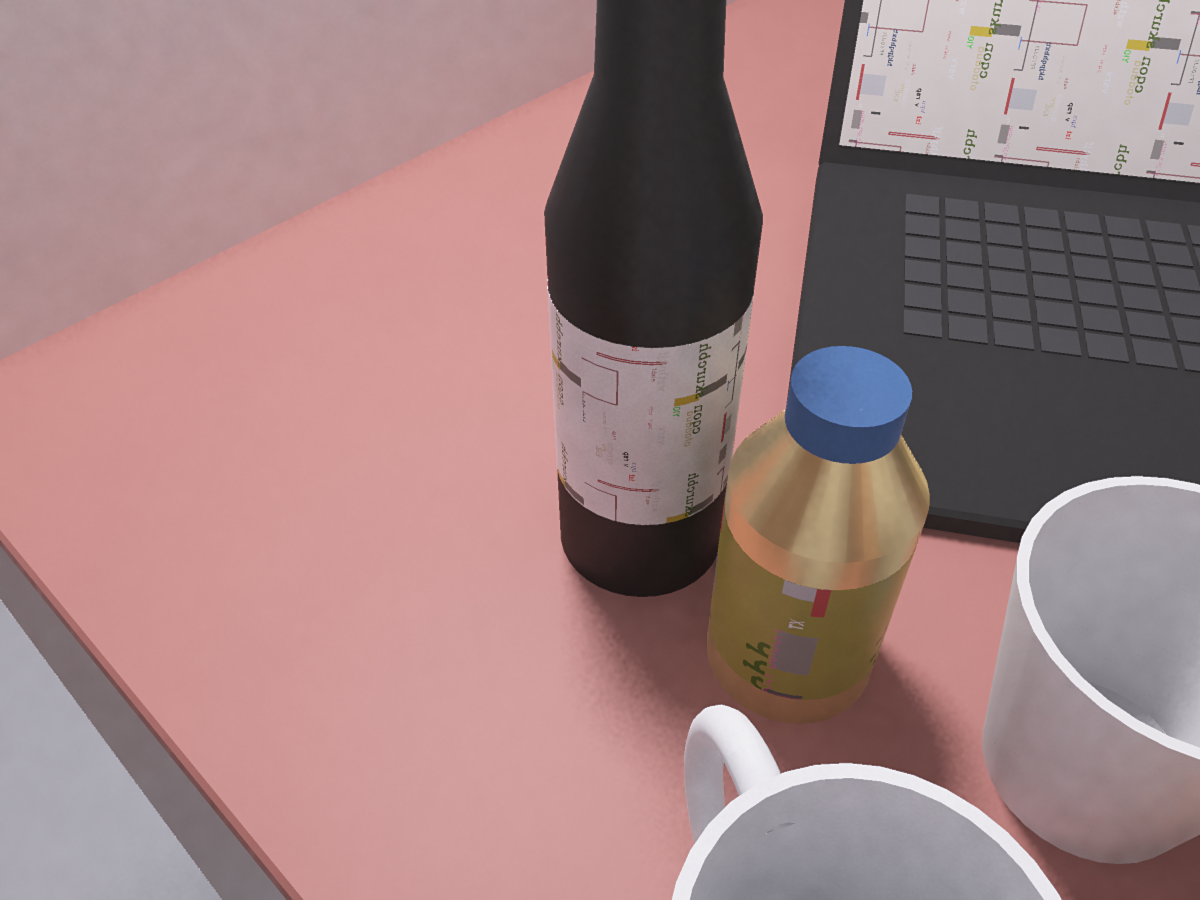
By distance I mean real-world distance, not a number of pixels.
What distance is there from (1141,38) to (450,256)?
0.348 metres

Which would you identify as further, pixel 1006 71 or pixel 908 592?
pixel 1006 71

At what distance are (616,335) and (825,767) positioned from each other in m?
0.127

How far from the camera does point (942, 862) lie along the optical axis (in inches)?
8.06

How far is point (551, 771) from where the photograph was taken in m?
0.313

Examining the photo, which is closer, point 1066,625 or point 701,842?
point 701,842

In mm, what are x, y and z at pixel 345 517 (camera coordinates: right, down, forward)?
(-96, 25, 384)

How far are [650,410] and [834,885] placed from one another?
132 millimetres

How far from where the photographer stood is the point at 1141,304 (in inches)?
17.71

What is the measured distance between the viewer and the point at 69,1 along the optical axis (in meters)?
0.394

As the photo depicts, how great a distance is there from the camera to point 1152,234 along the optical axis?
0.487 metres

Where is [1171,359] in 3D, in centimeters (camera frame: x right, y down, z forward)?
(23.9, -3.8, 42.4)

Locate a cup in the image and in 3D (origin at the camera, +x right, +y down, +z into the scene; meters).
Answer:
(1126,648), at (0.164, 0.062, 0.317)

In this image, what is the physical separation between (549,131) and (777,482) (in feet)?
1.237

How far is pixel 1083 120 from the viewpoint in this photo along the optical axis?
0.504 metres

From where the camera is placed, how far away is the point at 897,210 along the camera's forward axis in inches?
19.82

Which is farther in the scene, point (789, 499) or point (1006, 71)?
point (1006, 71)

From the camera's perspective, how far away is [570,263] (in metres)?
0.267
